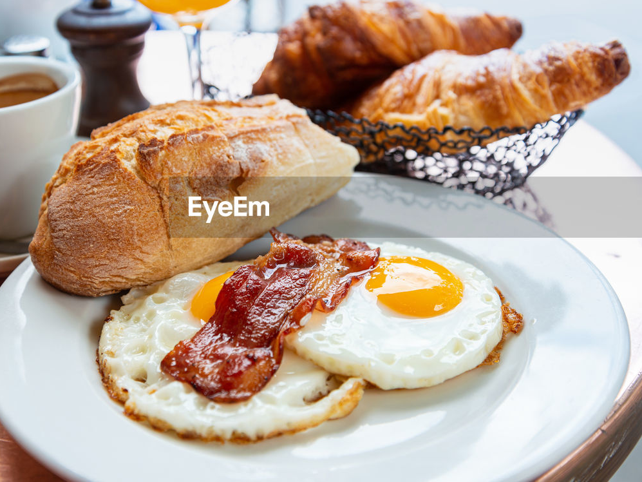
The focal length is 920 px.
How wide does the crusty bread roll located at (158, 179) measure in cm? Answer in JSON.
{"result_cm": 7}

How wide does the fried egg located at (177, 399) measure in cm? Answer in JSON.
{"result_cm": 10}

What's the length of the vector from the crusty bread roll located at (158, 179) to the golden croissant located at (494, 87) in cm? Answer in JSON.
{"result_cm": 19}

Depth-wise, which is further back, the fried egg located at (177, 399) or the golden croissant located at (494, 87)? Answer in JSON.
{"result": "golden croissant"}

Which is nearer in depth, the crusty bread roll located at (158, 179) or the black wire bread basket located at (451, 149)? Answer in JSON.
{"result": "crusty bread roll"}

